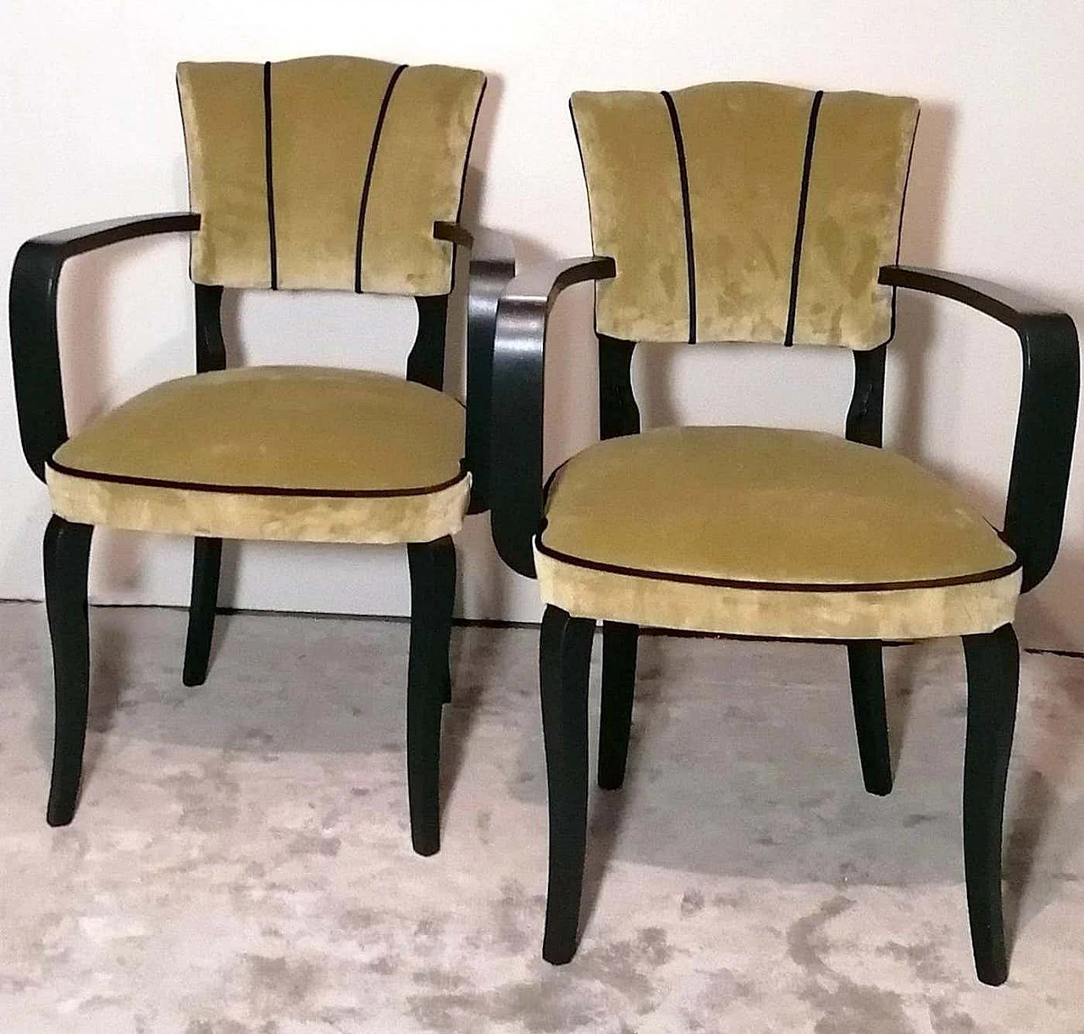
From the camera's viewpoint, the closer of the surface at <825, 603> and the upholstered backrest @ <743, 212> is the surface at <825, 603>.
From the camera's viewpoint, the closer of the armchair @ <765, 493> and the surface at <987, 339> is the armchair @ <765, 493>.
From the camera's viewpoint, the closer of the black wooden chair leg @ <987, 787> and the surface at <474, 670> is the black wooden chair leg @ <987, 787>.
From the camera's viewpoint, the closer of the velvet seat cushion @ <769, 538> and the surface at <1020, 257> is the velvet seat cushion @ <769, 538>.
